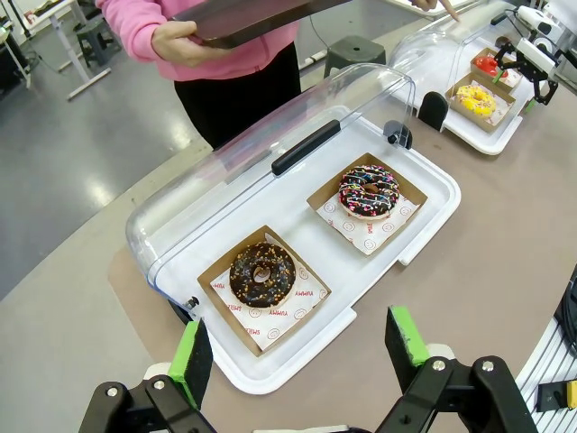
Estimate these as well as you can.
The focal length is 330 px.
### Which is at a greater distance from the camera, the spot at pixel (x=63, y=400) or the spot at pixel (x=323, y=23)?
That would be the spot at pixel (x=323, y=23).

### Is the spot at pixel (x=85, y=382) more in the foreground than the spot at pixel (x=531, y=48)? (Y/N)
N.

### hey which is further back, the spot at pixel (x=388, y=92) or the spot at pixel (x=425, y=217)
Looks like the spot at pixel (x=425, y=217).

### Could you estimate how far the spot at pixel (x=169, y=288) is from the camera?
It's about 0.450 m away.

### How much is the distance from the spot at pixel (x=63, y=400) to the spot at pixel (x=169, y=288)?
Just about 1.405 m.

